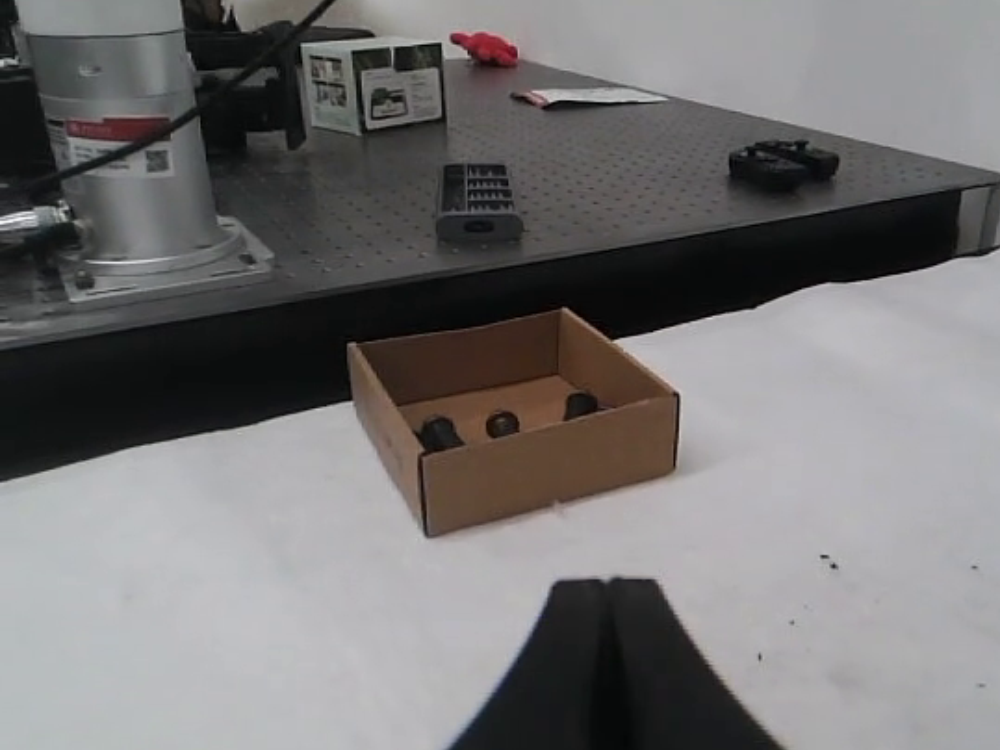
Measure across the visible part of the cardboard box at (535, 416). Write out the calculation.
Real span ≈ 17.3 cm
Opposite edges: (373, 443), (676, 394)
Span in the image = √((676 − 373)² + (443 − 394)²) = 307 px
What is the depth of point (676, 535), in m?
0.466
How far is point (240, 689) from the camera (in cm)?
36.8
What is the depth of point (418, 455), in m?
0.445
